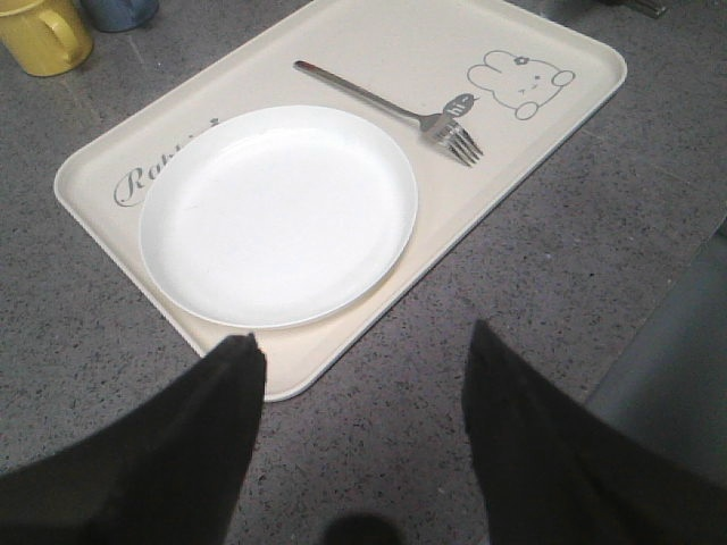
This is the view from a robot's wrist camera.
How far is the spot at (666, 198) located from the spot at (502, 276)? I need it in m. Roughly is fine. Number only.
0.12

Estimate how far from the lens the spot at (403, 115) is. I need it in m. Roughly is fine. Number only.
0.43

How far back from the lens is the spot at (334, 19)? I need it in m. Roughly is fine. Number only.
0.51

